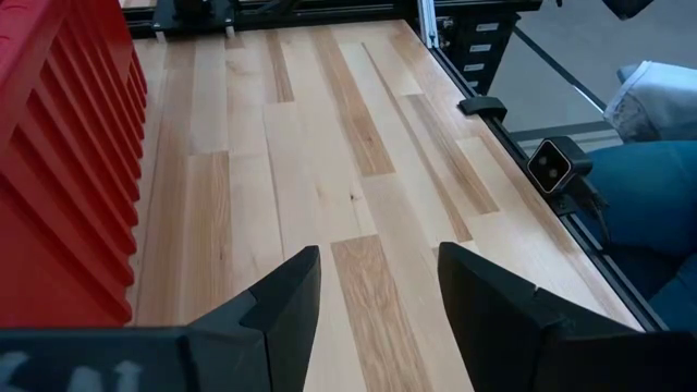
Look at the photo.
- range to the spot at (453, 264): 0.09 m
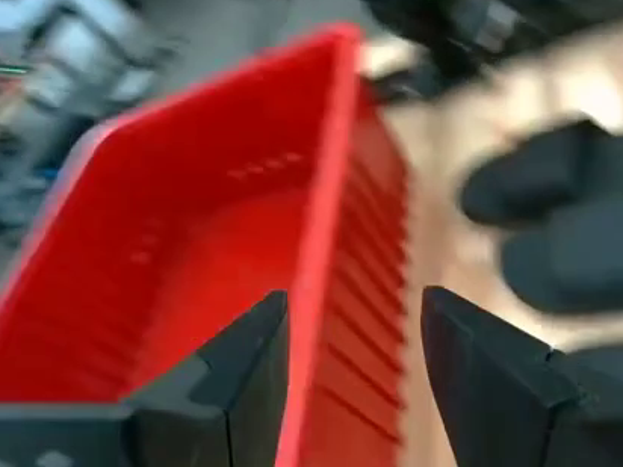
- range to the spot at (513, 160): 0.49 m
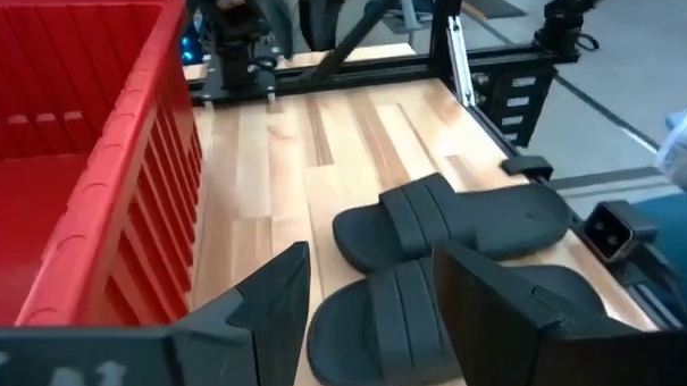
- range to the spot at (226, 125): 0.60 m
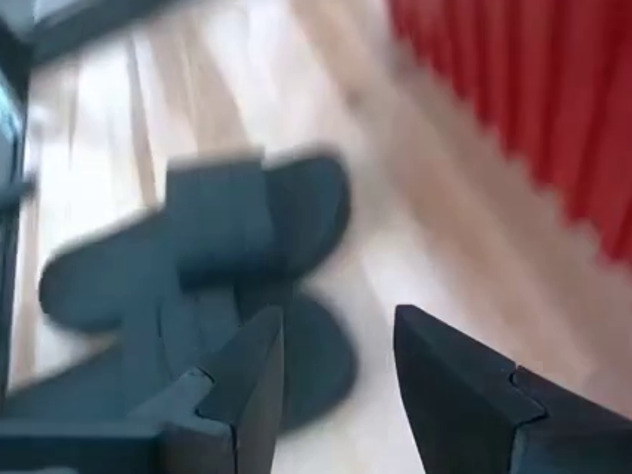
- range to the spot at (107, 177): 0.44 m
